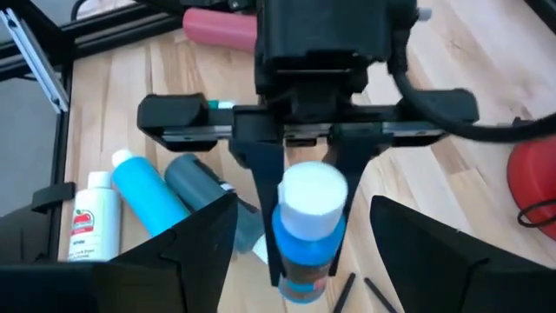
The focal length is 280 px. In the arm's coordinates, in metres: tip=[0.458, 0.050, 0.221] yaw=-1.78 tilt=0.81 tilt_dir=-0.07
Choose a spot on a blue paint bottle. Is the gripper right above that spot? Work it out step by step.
Blue paint bottle: pixel (307, 216)
Spot straight below the gripper: (305, 205)
Gap right in the picture ≈ 0.001 m
Gap up in the picture ≈ -0.005 m
Picture right, in the arm's axes = (cos(yaw), sin(yaw)) = (cos(-1.78), sin(-1.78)) = (-0.208, -0.978)
Picture up, in the arm's axes = (-sin(yaw), cos(yaw)) = (0.978, -0.208)
Move = gap right · picture right + gap up · picture up = 0.001 · (-0.208, -0.978) + (-0.005) · (0.978, -0.208) = (-0.005, 0.000) m
Goal = tip + move = (0.458, 0.050) + (-0.005, 0.000) = (0.453, 0.050) m
Length of the move = √((-0.005)² + 0.000²) = 0.005 m
Lined up (within 0.02 m)? 0.005 < 0.02, so yes
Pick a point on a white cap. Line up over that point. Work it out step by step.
White cap: pixel (314, 185)
Spot straight below the gripper: (305, 205)
Gap right in the picture ≈ 0.004 m
Gap up in the picture ≈ 0.008 m
Picture right, in the arm's axes = (cos(yaw), sin(yaw)) = (cos(-1.78), sin(-1.78)) = (-0.208, -0.978)
Picture up, in the arm's axes = (-sin(yaw), cos(yaw)) = (0.978, -0.208)
Move = gap right · picture right + gap up · picture up = 0.004 · (-0.208, -0.978) + 0.008 · (0.978, -0.208) = (0.007, -0.006) m
Goal = tip + move = (0.458, 0.050) + (0.007, -0.006) = (0.465, 0.044) m
Length of the move = √(0.007² + (-0.006)²) = 0.009 m
Already lined up (within 0.02 m)? 0.009 < 0.02, so yes
